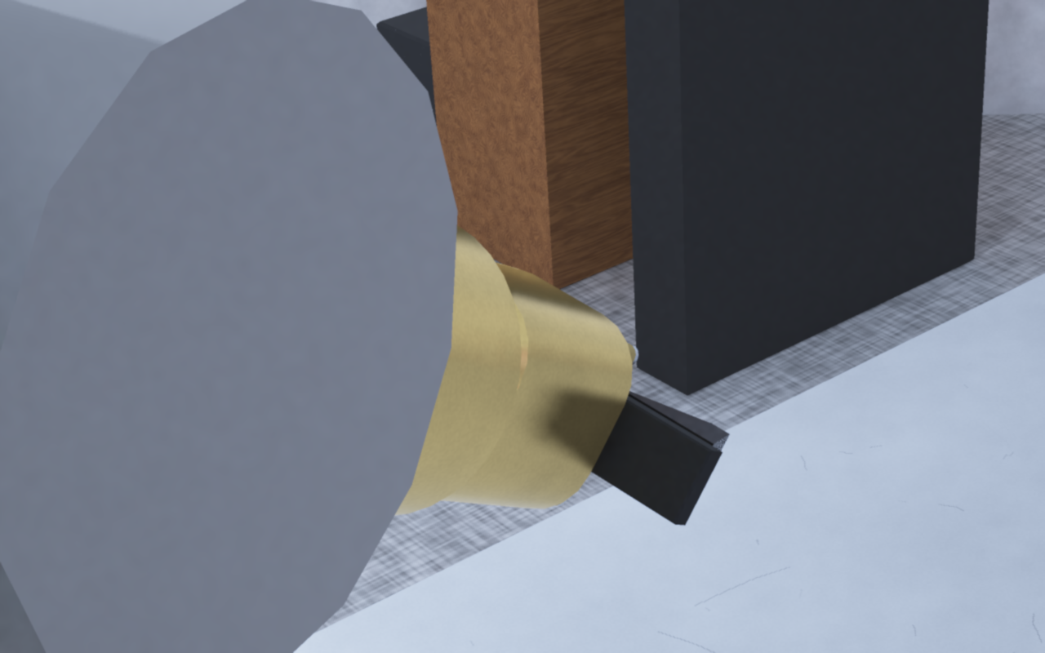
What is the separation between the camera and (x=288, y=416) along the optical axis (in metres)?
0.29

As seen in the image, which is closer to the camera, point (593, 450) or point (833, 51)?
point (593, 450)

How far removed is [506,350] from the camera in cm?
38.3

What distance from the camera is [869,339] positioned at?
2.29 meters

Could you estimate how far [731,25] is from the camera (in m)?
2.04

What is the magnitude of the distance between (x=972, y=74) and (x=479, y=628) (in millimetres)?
1795

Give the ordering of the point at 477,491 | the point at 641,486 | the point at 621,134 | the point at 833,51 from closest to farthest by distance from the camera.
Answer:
the point at 477,491, the point at 641,486, the point at 833,51, the point at 621,134

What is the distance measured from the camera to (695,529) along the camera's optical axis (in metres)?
0.68

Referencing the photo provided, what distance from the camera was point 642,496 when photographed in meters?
0.43

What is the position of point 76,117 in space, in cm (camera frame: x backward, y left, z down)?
(-24.4, 5.4, -2.5)

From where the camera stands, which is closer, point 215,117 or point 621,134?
point 215,117

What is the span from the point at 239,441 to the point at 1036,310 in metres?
0.57

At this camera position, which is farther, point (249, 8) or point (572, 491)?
point (572, 491)

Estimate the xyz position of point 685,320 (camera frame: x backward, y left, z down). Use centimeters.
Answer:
(-215.3, -17.3, -0.6)

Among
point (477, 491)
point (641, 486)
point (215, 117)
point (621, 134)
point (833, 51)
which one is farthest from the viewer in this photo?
point (621, 134)

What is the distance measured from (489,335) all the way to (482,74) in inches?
80.11

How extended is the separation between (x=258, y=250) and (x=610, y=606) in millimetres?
385

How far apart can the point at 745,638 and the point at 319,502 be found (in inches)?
13.58

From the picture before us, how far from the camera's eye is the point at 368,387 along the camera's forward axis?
306mm

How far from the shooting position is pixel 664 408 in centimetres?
45.9

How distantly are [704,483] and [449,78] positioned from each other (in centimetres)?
205.0

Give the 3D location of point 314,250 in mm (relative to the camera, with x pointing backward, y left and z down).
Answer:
(-287, 29, -11)

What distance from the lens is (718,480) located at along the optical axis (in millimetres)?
702
